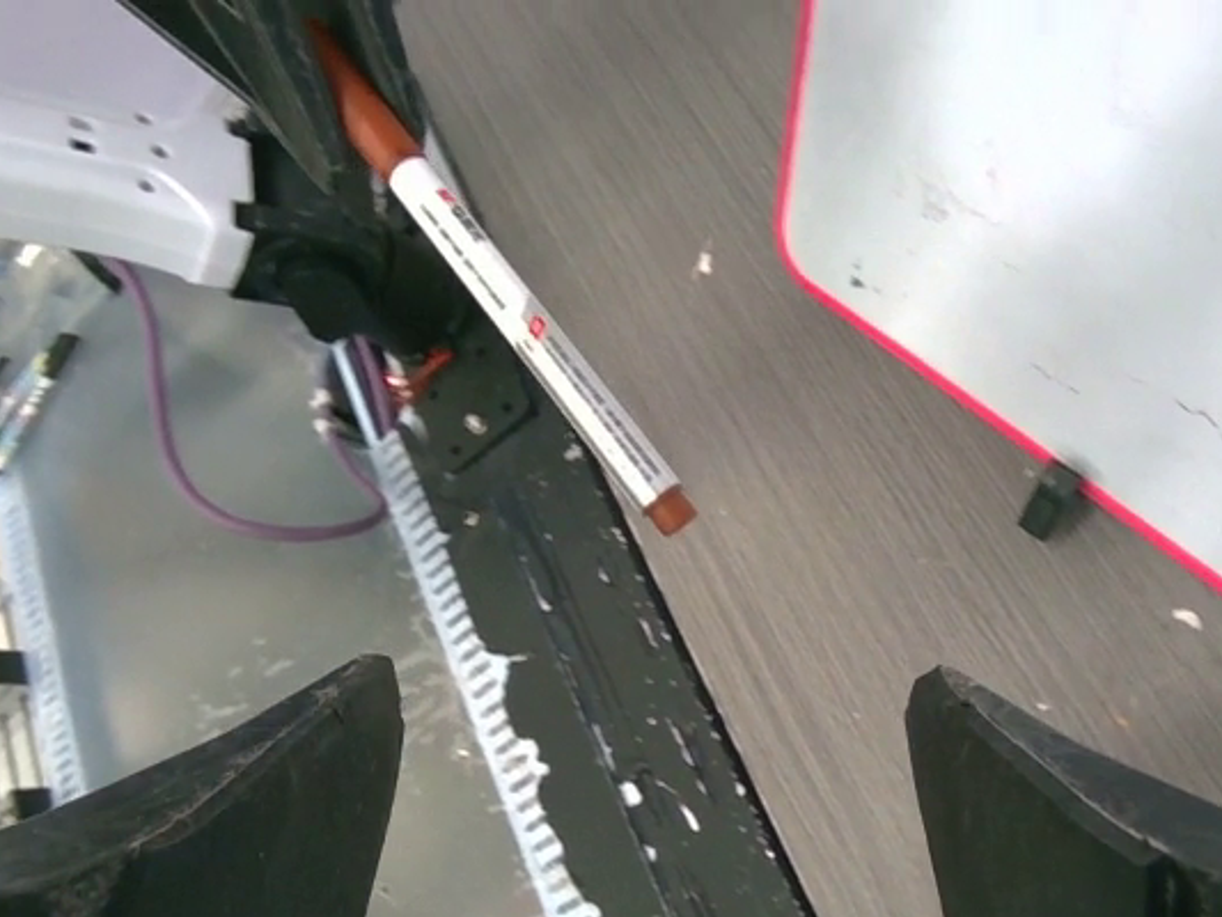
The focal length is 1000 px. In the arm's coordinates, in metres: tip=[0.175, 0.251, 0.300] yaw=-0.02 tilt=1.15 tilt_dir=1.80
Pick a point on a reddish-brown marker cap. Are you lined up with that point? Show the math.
Reddish-brown marker cap: at (379, 136)
Going straight down, the gripper lands at: (1010, 737)
Offset right in the image ≈ -0.073 m
Offset up in the image ≈ 0.121 m
Image right, in the arm's axes = (cos(yaw), sin(yaw)) = (cos(-0.02), sin(-0.02)) = (1.000, -0.020)
Image up, in the arm's axes = (-sin(yaw), cos(yaw)) = (0.020, 1.000)
Move = offset right × image right + offset up × image up = -0.073 × (1.000, -0.020) + 0.121 × (0.020, 1.000) = (-0.071, 0.122) m
Target = tip + move = (0.175, 0.251) + (-0.071, 0.122) = (0.104, 0.373) m
Distance to move = √((-0.071)² + 0.122²) = 0.141 m
Lined up (within 0.02 m)? 0.141 ≥ 0.02, so no
